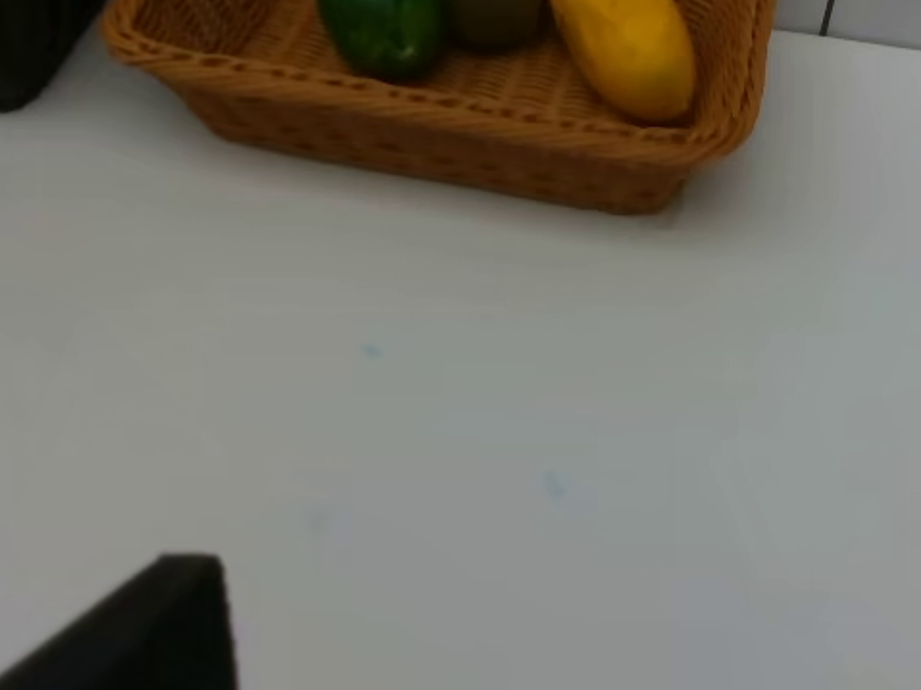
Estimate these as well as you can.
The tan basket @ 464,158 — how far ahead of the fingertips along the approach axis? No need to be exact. 0.43 m
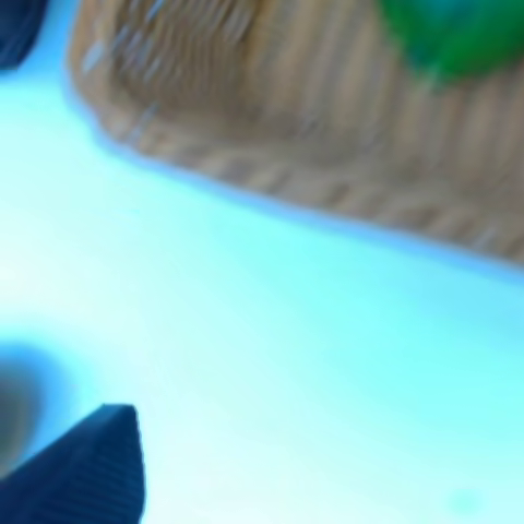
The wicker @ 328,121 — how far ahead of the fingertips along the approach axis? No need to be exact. 0.17 m
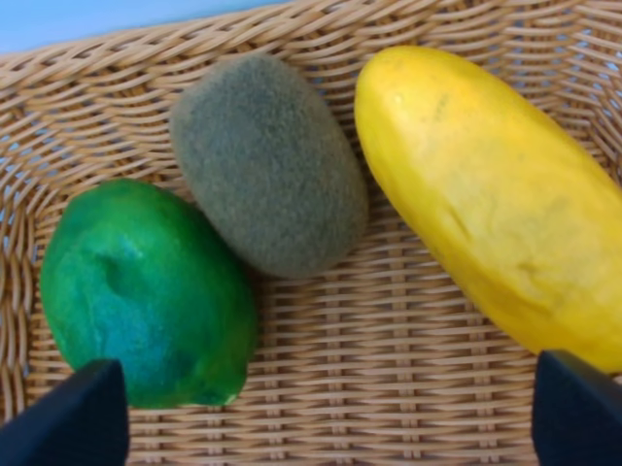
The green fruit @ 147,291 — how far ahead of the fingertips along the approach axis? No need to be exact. 0.06 m
